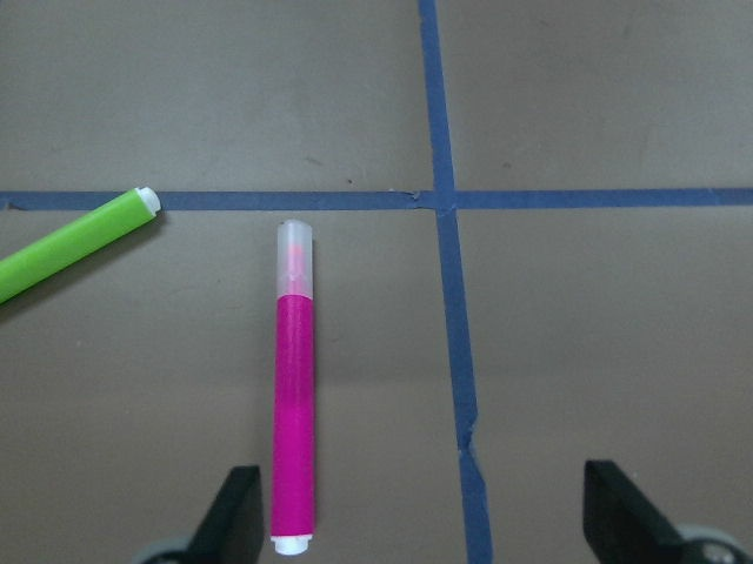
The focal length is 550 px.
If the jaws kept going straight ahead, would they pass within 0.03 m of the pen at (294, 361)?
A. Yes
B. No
B. No
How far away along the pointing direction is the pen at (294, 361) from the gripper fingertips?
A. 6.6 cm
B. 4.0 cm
A. 6.6 cm
